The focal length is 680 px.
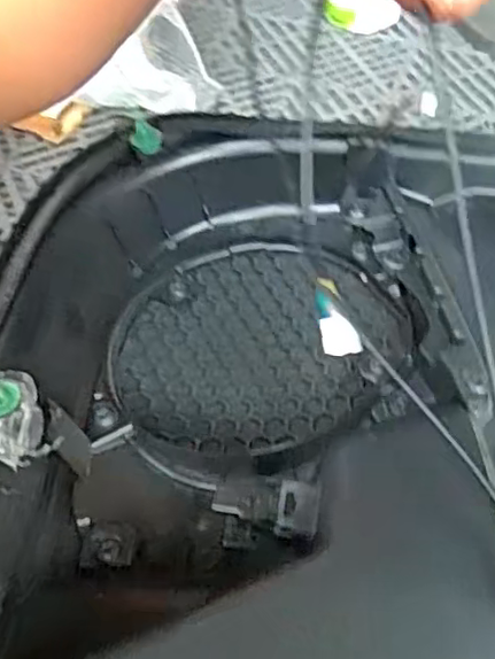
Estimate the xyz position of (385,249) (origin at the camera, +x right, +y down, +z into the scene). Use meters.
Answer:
(0.085, -0.049, 0.417)

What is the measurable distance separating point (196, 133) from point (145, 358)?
0.484ft

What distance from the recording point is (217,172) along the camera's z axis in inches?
17.92

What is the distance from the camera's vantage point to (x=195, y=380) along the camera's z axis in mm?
404

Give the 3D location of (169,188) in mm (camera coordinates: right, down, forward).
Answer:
(-46, -86, 454)

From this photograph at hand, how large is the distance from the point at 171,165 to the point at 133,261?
6.4cm

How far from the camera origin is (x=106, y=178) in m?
0.433

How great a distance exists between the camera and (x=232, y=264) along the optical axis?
1.479 ft

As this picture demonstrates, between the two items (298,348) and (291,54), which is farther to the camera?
(291,54)

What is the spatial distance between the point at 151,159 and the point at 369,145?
5.28 inches

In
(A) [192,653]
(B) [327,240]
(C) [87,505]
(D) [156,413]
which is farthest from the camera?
(B) [327,240]

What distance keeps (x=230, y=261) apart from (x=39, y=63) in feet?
0.490

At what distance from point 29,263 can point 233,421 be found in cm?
13.8

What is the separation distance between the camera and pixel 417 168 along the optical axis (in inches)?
16.92

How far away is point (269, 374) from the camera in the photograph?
403 mm

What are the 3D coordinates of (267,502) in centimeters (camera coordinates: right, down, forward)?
(0.9, 7.6, 29.6)

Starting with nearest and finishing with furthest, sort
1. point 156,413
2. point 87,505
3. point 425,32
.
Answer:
1. point 87,505
2. point 156,413
3. point 425,32

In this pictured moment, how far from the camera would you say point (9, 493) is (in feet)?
1.102

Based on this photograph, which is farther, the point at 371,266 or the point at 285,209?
the point at 285,209

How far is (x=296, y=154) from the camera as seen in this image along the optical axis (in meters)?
0.447

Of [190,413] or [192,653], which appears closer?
[192,653]

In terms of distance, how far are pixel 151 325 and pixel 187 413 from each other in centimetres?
6.4

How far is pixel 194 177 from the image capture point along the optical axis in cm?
45.5
